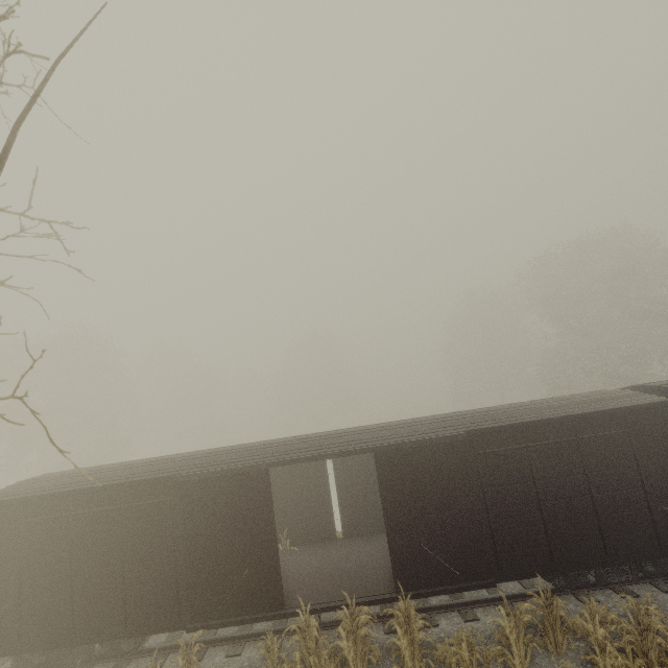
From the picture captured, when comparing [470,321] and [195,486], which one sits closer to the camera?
[195,486]

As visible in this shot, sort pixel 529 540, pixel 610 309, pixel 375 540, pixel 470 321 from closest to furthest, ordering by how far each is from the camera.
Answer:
pixel 529 540 → pixel 375 540 → pixel 610 309 → pixel 470 321

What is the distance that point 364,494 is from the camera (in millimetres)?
11750

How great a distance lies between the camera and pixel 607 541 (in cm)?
827

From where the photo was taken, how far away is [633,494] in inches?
331

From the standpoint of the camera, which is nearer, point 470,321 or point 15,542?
point 15,542

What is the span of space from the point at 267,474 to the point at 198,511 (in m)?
1.98

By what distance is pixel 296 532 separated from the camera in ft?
38.1

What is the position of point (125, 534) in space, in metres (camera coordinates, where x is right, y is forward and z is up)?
(-5.35, 8.58, -5.16)

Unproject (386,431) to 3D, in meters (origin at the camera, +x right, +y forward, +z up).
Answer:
(1.51, 9.56, -2.79)

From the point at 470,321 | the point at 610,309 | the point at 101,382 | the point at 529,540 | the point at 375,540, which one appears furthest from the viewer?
the point at 470,321

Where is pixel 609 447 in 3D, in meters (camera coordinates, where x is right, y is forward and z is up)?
(7.09, 8.61, -2.92)

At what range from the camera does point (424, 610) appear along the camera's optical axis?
9.07 metres

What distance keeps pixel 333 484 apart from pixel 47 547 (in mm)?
20288

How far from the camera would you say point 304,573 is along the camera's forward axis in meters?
9.71

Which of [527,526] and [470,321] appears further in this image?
[470,321]

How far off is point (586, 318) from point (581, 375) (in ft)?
17.1

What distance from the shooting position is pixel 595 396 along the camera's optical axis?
995 cm

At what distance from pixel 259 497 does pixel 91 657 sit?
608 centimetres

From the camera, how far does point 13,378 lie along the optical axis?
33.7 metres

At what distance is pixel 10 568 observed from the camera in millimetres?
8523
